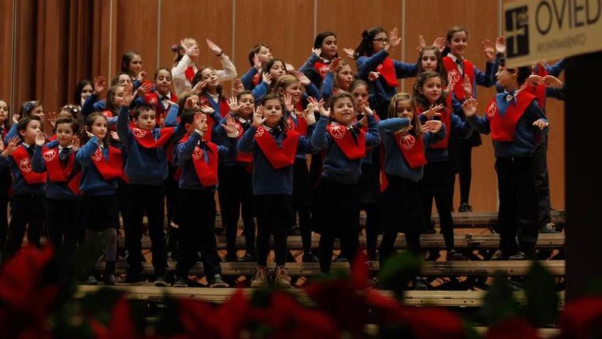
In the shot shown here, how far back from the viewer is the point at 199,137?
38.9 ft

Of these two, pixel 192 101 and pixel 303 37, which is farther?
pixel 303 37

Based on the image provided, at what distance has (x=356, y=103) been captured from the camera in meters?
12.6

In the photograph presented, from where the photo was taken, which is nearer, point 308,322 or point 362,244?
point 308,322

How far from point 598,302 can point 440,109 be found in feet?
36.4

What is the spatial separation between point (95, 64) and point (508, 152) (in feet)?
32.8

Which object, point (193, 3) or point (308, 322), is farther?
point (193, 3)

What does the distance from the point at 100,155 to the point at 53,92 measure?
25.0ft

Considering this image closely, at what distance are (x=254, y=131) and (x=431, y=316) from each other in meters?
10.1

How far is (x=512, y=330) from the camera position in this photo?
1727 millimetres

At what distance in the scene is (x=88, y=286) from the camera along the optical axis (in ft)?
7.97

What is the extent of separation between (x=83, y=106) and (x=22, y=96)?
512cm

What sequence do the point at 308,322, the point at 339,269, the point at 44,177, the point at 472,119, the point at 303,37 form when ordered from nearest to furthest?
the point at 308,322, the point at 339,269, the point at 472,119, the point at 44,177, the point at 303,37

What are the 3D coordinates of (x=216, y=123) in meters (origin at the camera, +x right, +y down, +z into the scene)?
(-0.59, -0.32, 13.73)

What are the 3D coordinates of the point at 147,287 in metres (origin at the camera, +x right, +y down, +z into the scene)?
(-0.73, 0.56, 9.30)

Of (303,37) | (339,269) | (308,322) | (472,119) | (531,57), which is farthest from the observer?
(303,37)

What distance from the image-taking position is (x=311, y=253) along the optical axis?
13.0 meters

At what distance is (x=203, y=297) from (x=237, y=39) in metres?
10.5

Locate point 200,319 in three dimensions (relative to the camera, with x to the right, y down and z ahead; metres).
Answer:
(-0.10, 0.14, 1.87)

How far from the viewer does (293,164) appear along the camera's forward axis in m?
12.4

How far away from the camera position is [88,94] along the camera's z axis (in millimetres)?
16750

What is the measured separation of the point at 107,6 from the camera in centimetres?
2109

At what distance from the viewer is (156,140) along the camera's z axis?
12531mm
